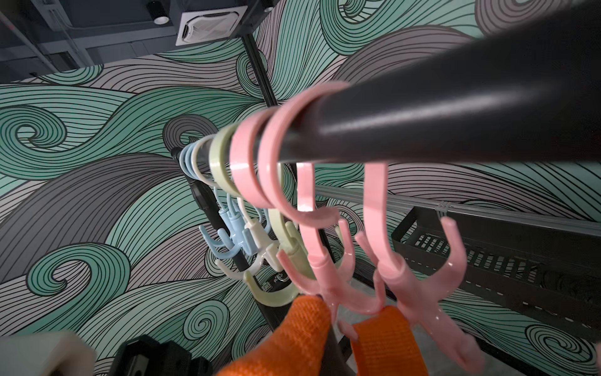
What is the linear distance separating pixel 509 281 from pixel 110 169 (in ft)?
2.790

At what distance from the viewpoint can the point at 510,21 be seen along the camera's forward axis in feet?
0.985

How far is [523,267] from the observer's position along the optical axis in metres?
0.355

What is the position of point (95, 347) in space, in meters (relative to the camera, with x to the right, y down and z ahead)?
(-0.552, 0.394, 0.552)

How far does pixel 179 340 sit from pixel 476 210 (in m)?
0.897

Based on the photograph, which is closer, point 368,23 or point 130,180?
point 368,23

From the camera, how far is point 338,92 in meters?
0.071

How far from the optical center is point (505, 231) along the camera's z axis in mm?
387

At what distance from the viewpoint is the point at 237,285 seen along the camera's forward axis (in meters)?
0.787

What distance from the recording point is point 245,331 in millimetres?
822

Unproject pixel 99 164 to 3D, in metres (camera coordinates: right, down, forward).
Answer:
(-0.521, -0.048, 0.529)

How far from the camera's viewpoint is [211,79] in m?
0.676

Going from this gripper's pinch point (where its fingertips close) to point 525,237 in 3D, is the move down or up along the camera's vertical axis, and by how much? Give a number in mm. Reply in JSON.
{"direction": "down", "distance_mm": 34}

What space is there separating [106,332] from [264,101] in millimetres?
801

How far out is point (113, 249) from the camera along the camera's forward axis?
56.1 cm

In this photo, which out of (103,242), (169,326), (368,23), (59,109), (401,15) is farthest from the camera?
(169,326)

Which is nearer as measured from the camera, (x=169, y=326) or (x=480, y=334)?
(x=480, y=334)

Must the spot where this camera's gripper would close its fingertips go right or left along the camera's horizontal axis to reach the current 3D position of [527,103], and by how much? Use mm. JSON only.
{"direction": "right", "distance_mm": 43}

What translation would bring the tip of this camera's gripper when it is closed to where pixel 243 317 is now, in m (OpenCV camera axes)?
(-0.243, 0.423, 0.715)

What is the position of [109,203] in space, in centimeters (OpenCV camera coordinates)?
(-51.2, 4.3, 54.7)

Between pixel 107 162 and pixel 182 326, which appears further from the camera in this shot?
pixel 182 326

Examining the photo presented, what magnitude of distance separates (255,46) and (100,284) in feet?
2.635

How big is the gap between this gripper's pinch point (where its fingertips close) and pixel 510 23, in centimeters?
44.7

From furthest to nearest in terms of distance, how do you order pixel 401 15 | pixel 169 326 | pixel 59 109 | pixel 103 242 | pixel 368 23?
1. pixel 169 326
2. pixel 103 242
3. pixel 59 109
4. pixel 368 23
5. pixel 401 15

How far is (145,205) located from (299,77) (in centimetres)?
57.0

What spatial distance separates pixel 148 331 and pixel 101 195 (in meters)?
0.391

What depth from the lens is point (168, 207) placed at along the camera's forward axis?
63.0 centimetres
